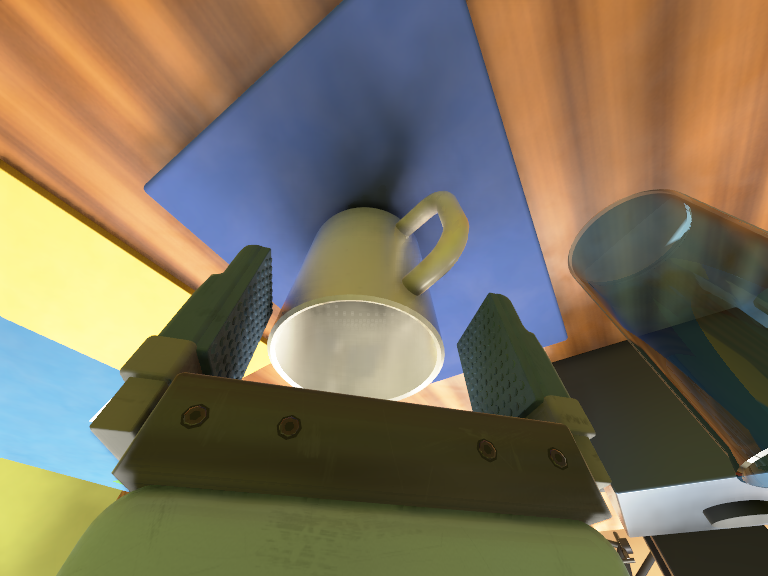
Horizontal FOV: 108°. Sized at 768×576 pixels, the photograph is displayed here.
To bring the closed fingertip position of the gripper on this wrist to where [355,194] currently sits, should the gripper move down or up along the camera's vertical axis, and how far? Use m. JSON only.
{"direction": "up", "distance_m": 0.067}

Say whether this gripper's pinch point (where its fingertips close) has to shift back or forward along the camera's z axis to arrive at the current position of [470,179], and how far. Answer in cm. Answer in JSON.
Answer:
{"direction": "forward", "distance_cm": 4.3}

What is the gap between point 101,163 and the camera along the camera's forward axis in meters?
0.19

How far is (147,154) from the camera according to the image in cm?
19.0

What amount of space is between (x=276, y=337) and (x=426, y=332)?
0.08m

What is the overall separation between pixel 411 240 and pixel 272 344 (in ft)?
0.33

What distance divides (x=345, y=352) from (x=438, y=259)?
3.92 inches

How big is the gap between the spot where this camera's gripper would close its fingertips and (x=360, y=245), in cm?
3.1

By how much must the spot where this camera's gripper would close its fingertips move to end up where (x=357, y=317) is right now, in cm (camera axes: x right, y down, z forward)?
(-1.6, 1.5, 7.7)

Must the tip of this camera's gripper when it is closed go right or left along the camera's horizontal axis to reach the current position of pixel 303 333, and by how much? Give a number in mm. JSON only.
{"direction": "left", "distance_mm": 44}

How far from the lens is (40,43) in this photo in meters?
0.15

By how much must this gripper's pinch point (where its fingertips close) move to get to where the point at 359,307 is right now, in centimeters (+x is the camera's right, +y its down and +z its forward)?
(-1.5, 0.8, 8.6)

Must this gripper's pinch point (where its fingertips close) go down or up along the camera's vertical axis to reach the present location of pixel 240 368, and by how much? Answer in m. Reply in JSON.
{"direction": "down", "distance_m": 0.022}

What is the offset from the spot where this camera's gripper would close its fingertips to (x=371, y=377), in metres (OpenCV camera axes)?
(-0.004, 0.048, 0.040)

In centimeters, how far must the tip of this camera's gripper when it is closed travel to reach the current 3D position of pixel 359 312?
8.4

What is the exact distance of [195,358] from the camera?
0.07 m

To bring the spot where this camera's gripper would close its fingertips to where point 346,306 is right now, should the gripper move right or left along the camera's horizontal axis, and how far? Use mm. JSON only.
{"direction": "left", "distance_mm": 25}

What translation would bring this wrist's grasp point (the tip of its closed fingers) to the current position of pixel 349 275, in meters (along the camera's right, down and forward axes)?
(-0.011, -0.012, -0.012)

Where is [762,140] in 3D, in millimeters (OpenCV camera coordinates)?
(247, -96, 183)

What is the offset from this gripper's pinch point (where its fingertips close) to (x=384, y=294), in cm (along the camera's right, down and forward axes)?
(0.4, -0.4, -1.9)
